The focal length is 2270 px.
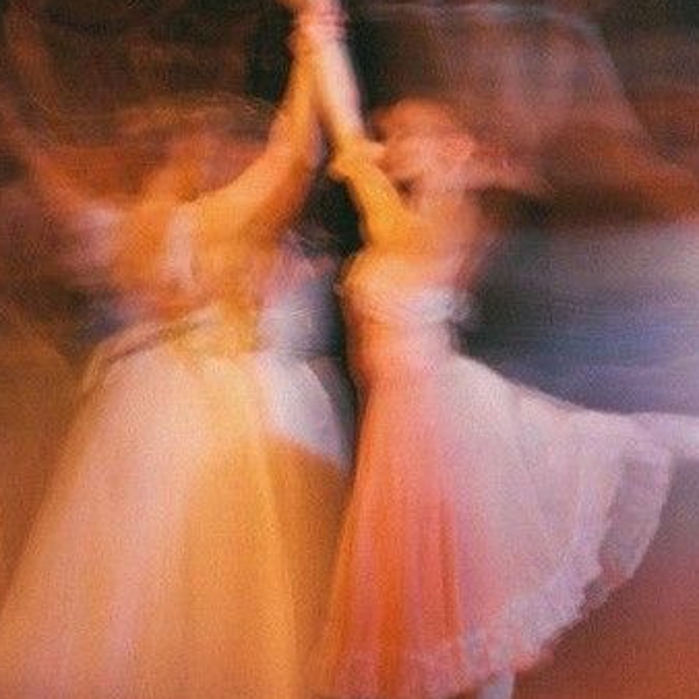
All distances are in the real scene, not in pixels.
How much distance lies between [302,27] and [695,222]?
53.2 inches

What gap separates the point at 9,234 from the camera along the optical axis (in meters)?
7.02

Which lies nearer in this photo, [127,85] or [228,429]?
[228,429]

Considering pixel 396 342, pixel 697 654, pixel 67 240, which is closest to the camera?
pixel 396 342

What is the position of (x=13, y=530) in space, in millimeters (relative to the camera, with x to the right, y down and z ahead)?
(-968, 521, 6562)

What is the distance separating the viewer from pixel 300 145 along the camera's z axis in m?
5.90

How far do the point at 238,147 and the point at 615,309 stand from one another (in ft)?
4.70

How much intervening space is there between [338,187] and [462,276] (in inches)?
88.0

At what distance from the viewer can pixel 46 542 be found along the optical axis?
6.03 meters

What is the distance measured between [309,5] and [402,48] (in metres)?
1.53

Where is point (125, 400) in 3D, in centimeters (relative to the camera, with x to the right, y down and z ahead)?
(-59, 13, 599)

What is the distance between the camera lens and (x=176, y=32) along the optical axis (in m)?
7.78

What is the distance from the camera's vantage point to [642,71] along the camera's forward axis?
6767mm

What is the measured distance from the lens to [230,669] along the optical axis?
582cm

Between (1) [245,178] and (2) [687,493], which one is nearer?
(1) [245,178]

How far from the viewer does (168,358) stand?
19.6 ft

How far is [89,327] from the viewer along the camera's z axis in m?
6.79

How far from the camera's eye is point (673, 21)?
6.71 metres

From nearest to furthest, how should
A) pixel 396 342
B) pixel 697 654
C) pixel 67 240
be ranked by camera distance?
pixel 396 342 → pixel 67 240 → pixel 697 654

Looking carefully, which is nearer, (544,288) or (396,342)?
(396,342)

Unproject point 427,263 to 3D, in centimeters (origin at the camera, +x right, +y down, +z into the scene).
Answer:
(19, -21, 546)

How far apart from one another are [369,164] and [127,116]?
1312mm

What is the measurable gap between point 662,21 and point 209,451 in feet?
6.37
